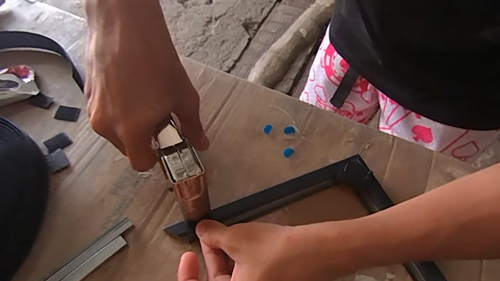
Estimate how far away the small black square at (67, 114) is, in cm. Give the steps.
Edge pixels: (55, 112), (79, 115)
Real size ≈ 2.6 cm
Size in the image = √((79 − 55)² + (115 − 112)²) = 24 px
Focal length ≈ 300 px
Depth = focal length × real size / size in the image = 300 × 2.6 / 24 = 32.5 cm
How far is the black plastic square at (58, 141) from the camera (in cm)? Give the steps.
Edge pixels: (47, 152), (71, 139)
Real size ≈ 2.8 cm
Size in the image = √((71 − 47)² + (152 − 139)²) = 27 px
Depth = focal length × real size / size in the image = 300 × 2.8 / 27 = 31.1 cm
